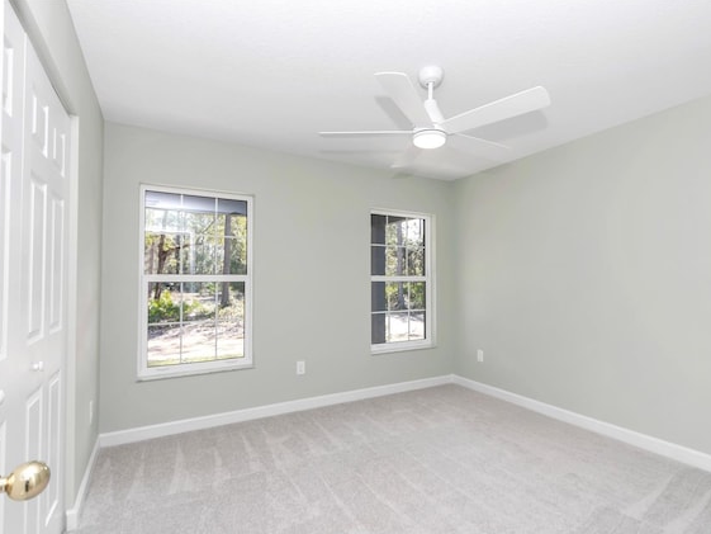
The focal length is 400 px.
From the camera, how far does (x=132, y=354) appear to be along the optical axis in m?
3.23

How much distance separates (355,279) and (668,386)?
2749 mm

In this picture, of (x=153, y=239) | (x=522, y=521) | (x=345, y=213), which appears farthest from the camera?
(x=345, y=213)

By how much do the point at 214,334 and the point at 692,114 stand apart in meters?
4.03

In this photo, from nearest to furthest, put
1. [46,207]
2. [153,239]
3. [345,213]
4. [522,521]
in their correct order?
[46,207] < [522,521] < [153,239] < [345,213]

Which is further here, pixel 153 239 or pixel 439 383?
pixel 439 383

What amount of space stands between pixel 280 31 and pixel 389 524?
2560 millimetres

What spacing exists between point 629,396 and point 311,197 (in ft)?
10.5

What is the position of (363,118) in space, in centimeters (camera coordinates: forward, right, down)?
(303, 6, -112)

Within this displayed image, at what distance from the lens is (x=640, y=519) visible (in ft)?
6.65

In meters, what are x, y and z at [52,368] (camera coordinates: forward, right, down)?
(1.81, -1.32, 0.44)

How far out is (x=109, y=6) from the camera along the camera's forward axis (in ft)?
6.22

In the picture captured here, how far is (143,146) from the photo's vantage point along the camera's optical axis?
10.8 ft

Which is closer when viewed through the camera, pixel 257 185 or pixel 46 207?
pixel 46 207

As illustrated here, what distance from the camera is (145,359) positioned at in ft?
10.9

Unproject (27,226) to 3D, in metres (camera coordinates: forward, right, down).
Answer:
(1.42, -1.11, -0.14)

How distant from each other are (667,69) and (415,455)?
9.57 feet

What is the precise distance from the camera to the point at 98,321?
119 inches

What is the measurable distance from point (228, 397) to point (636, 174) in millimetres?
3771

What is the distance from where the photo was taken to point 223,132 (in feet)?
11.0

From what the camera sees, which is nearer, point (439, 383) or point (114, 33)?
point (114, 33)

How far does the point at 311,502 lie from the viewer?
2272 millimetres

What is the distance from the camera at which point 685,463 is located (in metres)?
2.62
